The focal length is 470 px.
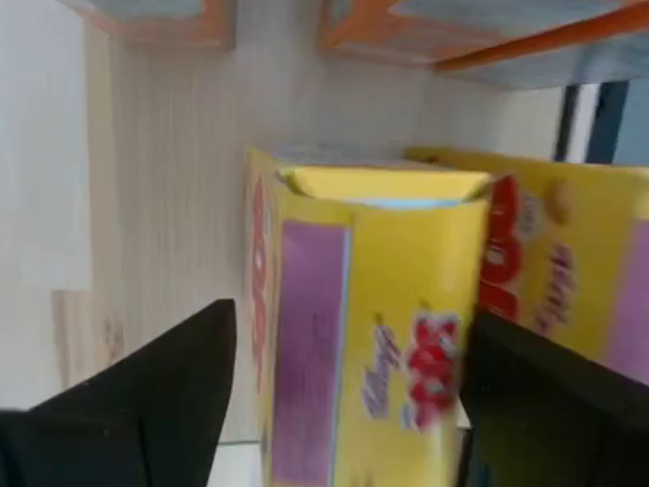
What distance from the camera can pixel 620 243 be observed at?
10.0 centimetres

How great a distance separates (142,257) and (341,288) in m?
0.140

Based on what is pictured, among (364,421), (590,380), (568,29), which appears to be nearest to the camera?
(590,380)

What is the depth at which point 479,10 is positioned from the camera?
10.7cm

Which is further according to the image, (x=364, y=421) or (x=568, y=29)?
(x=568, y=29)

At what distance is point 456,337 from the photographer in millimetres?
90

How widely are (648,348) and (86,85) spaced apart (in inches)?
9.04

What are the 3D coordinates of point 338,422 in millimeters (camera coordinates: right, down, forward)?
(3, 35, 92)

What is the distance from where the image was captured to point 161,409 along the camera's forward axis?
0.064 metres

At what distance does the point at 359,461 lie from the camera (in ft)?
0.306

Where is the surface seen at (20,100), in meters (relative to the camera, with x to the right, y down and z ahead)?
(-0.140, -0.066, 0.207)

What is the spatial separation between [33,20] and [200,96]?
0.299 ft

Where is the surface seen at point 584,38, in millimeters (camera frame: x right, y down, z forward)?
(62, -49, 115)

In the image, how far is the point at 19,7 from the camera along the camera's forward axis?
0.198 meters

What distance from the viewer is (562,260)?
114mm

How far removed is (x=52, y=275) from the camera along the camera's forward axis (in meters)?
0.230

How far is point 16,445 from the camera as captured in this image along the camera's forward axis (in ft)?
0.117

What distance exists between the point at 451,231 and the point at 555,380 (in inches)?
1.12

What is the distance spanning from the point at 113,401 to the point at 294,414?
0.132 feet

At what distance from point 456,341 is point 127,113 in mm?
151

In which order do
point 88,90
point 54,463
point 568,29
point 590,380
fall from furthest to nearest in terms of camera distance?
point 88,90
point 568,29
point 590,380
point 54,463

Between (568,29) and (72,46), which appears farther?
(72,46)
